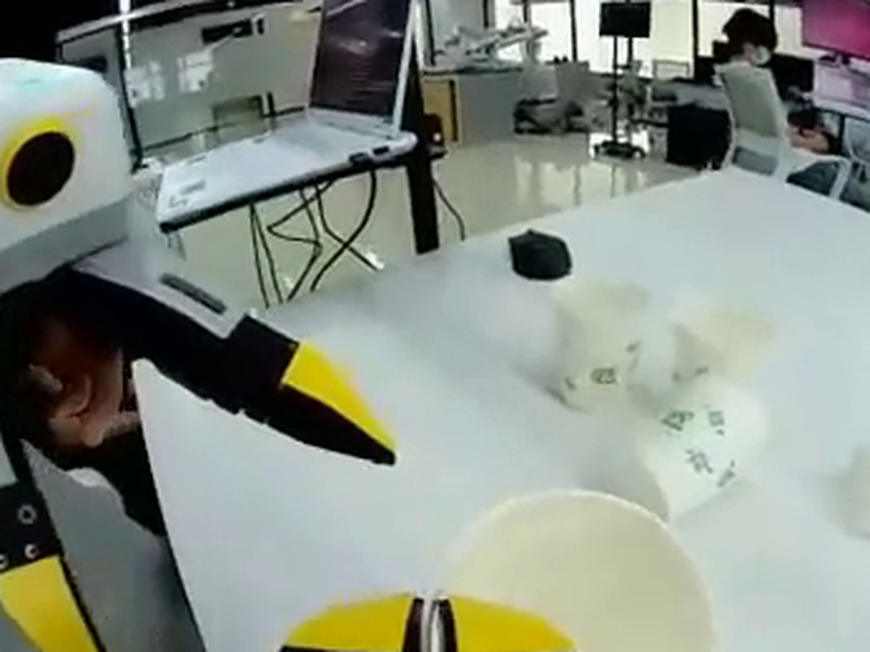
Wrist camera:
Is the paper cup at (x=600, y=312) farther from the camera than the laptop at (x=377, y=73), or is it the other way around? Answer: Looks like the laptop.
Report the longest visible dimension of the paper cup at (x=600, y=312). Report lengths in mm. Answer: It's about 90 millimeters long.
